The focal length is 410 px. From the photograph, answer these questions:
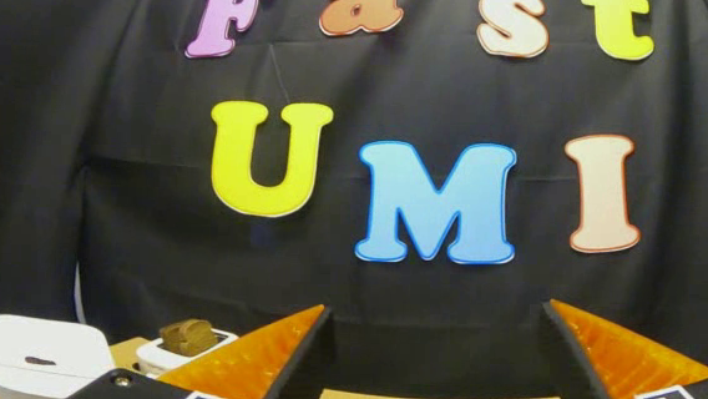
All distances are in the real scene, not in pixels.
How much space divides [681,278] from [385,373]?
0.722 metres

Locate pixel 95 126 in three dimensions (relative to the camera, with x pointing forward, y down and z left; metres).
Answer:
(1.138, -0.228, 0.895)

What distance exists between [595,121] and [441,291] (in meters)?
0.578

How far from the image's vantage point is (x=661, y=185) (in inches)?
28.61

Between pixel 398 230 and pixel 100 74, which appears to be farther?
pixel 100 74

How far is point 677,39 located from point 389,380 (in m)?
1.250

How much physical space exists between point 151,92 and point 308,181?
0.625 meters

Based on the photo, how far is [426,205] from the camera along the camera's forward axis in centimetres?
89.6

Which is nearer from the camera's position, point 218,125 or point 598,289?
point 598,289

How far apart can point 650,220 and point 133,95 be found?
149.3cm

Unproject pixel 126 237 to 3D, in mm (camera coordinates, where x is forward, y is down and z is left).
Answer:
(1065, 154, 688)

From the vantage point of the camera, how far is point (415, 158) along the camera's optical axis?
3.005 feet

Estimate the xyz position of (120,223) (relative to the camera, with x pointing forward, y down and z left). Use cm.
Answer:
(107.4, 11.1, 71.7)

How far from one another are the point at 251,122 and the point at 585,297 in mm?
939

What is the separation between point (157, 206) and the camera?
104.9cm

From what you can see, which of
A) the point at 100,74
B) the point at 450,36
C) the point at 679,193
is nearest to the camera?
the point at 679,193

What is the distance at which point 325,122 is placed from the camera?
0.977m

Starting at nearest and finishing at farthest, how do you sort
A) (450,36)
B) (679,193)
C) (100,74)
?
(679,193), (450,36), (100,74)

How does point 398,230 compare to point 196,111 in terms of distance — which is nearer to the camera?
point 398,230

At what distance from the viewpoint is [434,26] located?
0.956 meters

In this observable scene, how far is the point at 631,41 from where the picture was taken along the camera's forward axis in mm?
786

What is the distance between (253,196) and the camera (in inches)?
39.03

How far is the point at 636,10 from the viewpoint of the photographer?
2.585 feet
